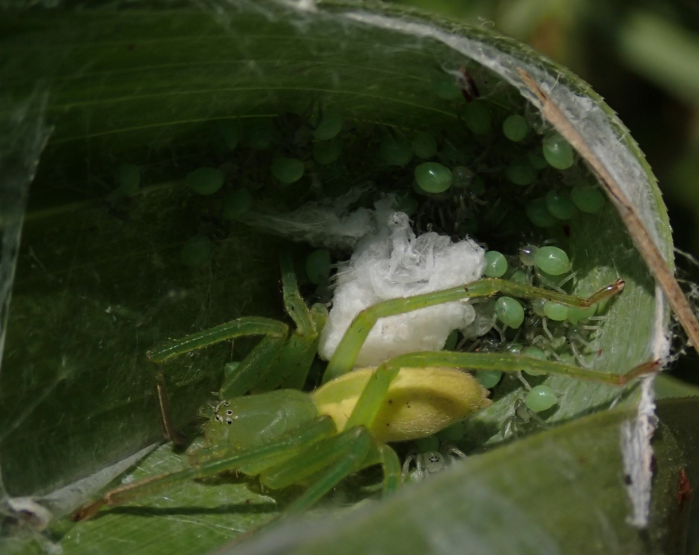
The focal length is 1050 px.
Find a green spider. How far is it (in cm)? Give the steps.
Pixel: (342, 397)
Edge pixels: (77, 514), (623, 284)
Size in pixels = sqrt((623 - 77)^2 + (514 - 284)^2) = 592 px
Real size: about 4.0 cm
Depth = focal length * real size / size in pixels = 1050 * 4.0 / 592 = 7.1 cm
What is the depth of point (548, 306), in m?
0.072
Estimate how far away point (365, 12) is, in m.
0.061
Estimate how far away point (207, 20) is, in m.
0.059
